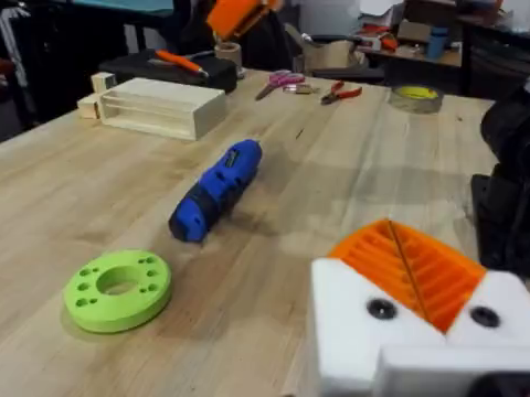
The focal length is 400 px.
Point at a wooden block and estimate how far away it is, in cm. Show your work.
Location: (169, 109)
Edges: (99, 99), (223, 117)
Span in pixels = √((223 - 99)² + (117 - 99)²) = 125 px
True span ≈ 21.0 cm
Depth = focal length × true span / span in pixels = 400 × 21.0 / 125 = 67.2 cm
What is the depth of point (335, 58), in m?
1.533
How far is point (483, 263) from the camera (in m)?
0.420
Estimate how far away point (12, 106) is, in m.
2.952
